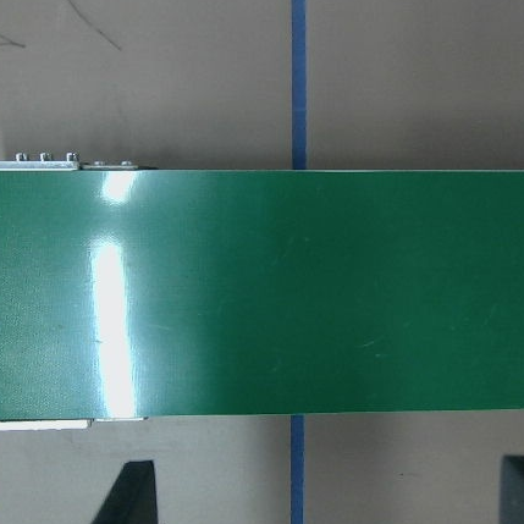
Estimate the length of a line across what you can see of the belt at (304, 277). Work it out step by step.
True span ≈ 15.0 cm
Endpoints: (303, 171), (307, 413)
Span in the image = √((307 - 303)² + (413 - 171)²) = 242 px
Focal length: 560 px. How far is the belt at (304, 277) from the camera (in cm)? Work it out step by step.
Distance = focal length × true span / span in the image = 560 × 15.0 / 242 = 34.7 cm
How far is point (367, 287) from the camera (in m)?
0.348
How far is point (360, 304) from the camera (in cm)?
34.9
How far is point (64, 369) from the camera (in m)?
0.344
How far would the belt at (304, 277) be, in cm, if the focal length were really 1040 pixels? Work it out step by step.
Distance = focal length × true span / span in the image = 1040 × 15.0 / 242 = 64.5 cm
